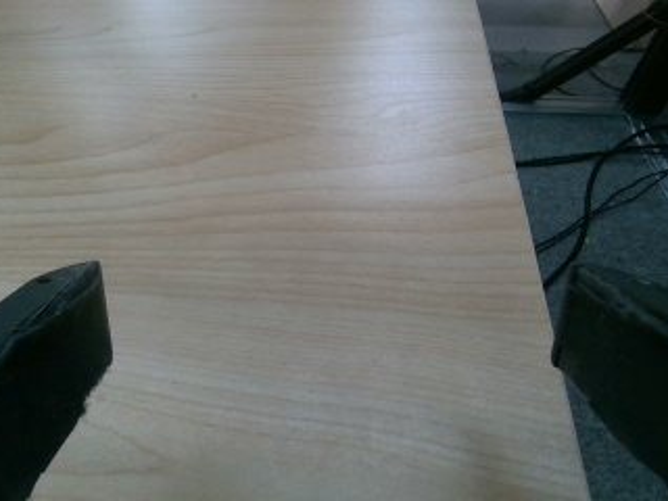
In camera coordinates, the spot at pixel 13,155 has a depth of 0.186 m.
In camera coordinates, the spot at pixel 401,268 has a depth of 0.150 m.
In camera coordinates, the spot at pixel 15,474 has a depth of 0.057 m.
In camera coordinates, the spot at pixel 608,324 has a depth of 0.078 m.
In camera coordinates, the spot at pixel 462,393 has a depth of 0.124 m.
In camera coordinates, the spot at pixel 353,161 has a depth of 0.182 m.
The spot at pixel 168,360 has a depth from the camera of 0.128 m.
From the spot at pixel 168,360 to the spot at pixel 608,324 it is 0.107 m.
